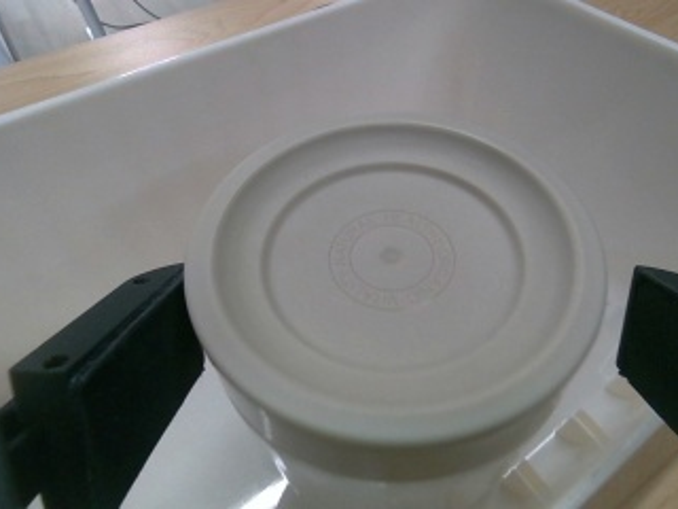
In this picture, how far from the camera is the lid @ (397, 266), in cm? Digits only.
9
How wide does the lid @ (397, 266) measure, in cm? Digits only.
7
